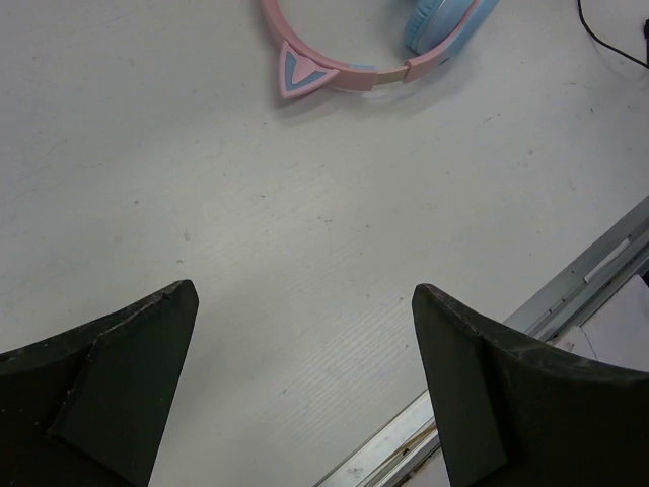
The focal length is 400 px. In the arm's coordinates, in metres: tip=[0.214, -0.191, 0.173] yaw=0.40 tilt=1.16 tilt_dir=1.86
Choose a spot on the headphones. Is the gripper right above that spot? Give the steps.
Headphones: at (440, 25)
Where the gripper would land: (260, 323)
Offset right in the picture ≈ 0.133 m
Offset up in the picture ≈ 0.241 m
Picture right, in the arm's axes = (cos(yaw), sin(yaw)) = (cos(0.40), sin(0.40)) = (0.921, 0.389)
Picture up, in the arm's axes = (-sin(yaw), cos(yaw)) = (-0.389, 0.921)
Move = offset right · picture right + offset up · picture up = 0.133 · (0.921, 0.389) + 0.241 · (-0.389, 0.921) = (0.029, 0.274) m
Target = tip + move = (0.214, -0.191) + (0.029, 0.274) = (0.243, 0.083) m
Distance to move = √(0.029² + 0.274²) = 0.276 m
Lined up (within 0.02 m)? 0.276 ≥ 0.02, so no
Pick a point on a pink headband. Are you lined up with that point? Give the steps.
Pink headband: at (307, 70)
Where the gripper would land: (260, 323)
Offset right in the picture ≈ 0.027 m
Offset up in the picture ≈ 0.202 m
Picture right, in the arm's axes = (cos(yaw), sin(yaw)) = (cos(0.40), sin(0.40)) = (0.921, 0.389)
Picture up, in the arm's axes = (-sin(yaw), cos(yaw)) = (-0.389, 0.921)
Move = offset right · picture right + offset up · picture up = 0.027 · (0.921, 0.389) + 0.202 · (-0.389, 0.921) = (-0.054, 0.197) m
Target = tip + move = (0.214, -0.191) + (-0.054, 0.197) = (0.160, 0.006) m
Distance to move = √((-0.054)² + 0.197²) = 0.204 m
Lined up (within 0.02 m)? 0.204 ≥ 0.02, so no
